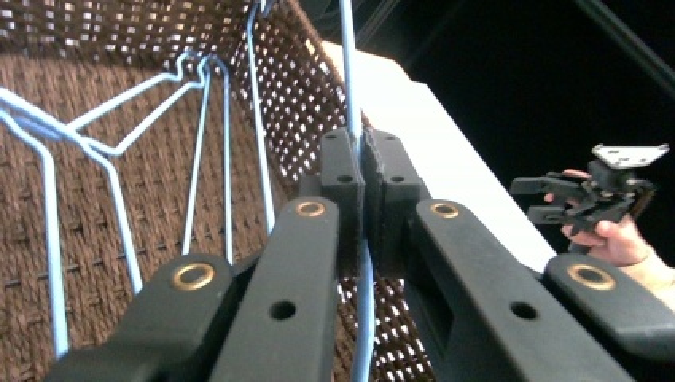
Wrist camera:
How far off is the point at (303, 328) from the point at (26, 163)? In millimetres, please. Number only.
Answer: 253
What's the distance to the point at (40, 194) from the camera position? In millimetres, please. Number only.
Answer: 208
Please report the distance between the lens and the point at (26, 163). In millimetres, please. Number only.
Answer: 214
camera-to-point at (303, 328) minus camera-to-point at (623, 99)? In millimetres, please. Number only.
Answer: -991
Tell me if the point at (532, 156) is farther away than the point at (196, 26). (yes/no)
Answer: yes
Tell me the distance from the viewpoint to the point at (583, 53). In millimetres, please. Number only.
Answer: 1095
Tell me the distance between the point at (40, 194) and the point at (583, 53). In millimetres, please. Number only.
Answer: 1385
